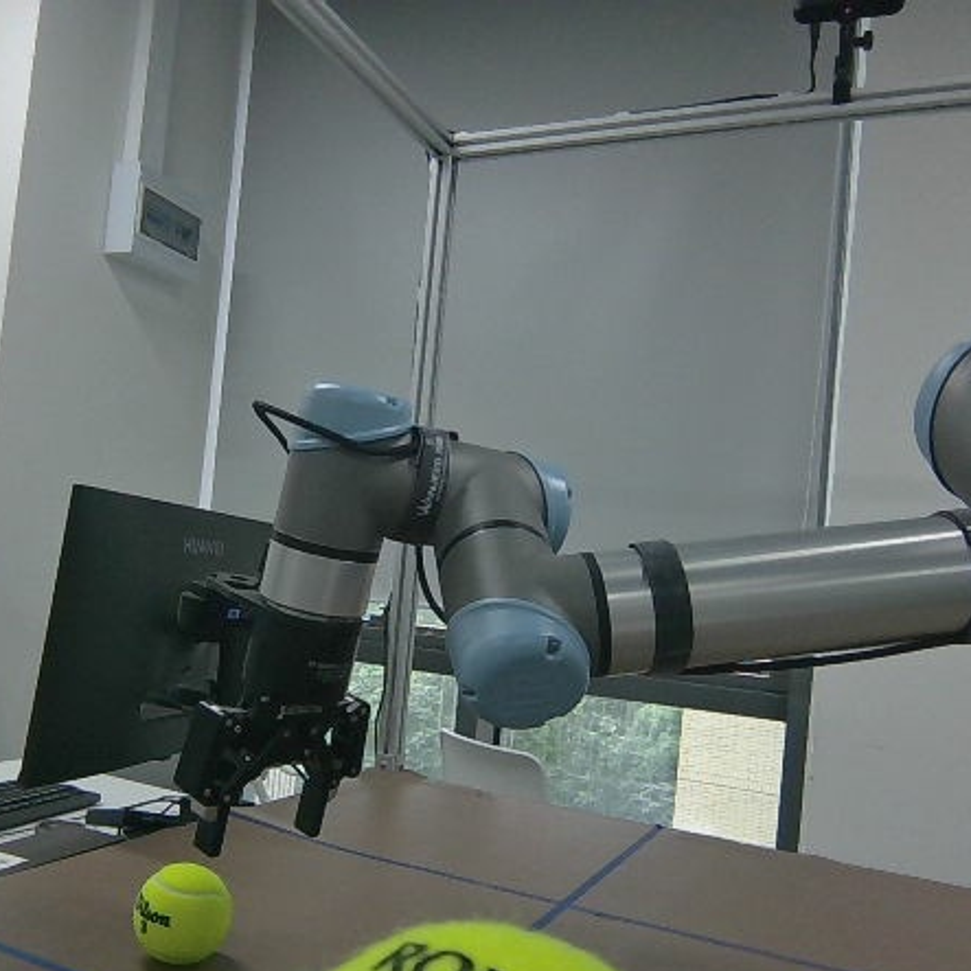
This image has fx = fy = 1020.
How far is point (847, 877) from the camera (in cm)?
113.2
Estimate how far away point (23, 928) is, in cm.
75.4
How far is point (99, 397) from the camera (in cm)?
269.8
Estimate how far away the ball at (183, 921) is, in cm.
67.7
